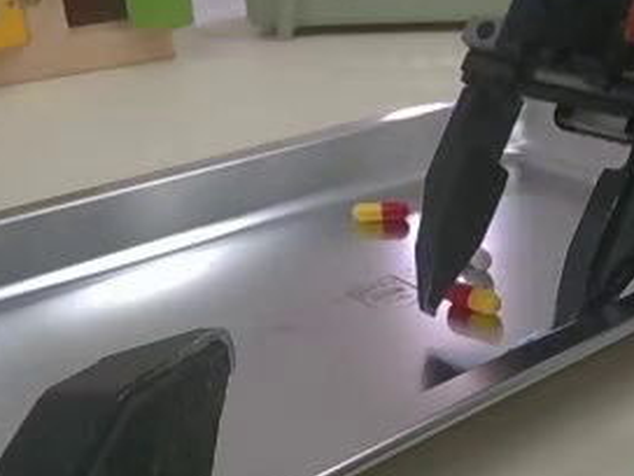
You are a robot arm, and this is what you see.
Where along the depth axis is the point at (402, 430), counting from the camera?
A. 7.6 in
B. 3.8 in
A
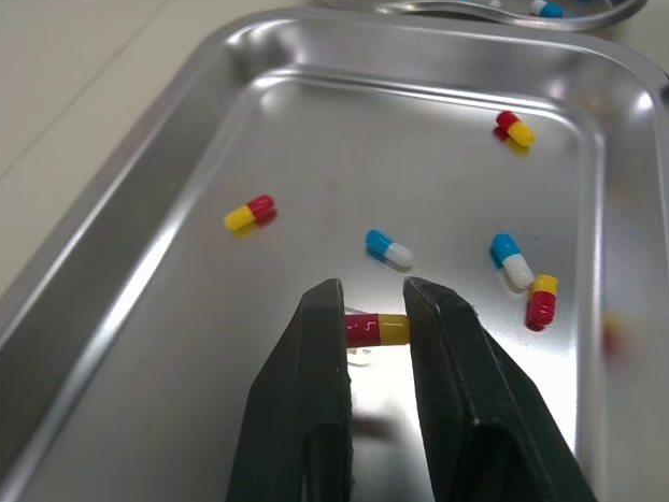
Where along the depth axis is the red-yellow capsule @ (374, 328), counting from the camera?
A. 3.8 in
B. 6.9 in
A
